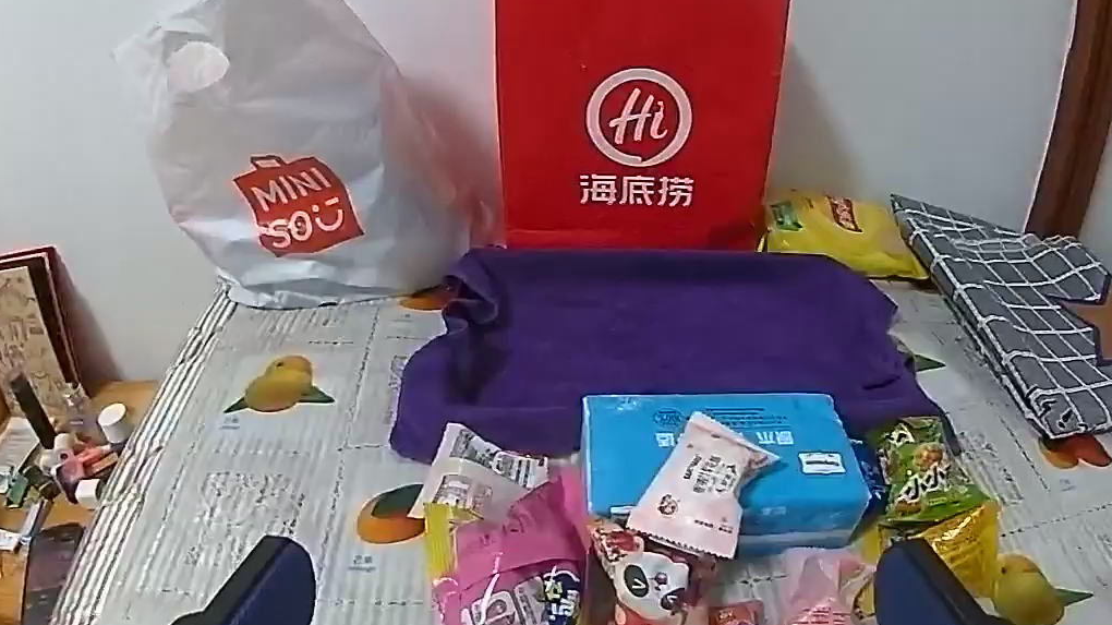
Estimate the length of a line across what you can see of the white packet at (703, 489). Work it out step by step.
Physical span ≈ 4.6 cm
Opposite edges: (660, 467), (741, 508)
Span in pixels = √((741 − 660)² + (508 − 467)²) = 91 px
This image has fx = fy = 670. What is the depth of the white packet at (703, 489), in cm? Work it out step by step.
Distance from the camera = focal length × physical span / span in pixels = 670 × 4.6 / 91 = 33.9 cm
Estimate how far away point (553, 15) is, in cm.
46.5
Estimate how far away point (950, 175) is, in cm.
71.4
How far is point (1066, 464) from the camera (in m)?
0.427
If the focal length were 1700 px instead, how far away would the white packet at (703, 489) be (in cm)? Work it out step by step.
Distance from the camera = focal length × physical span / span in pixels = 1700 × 4.6 / 91 = 85.9 cm
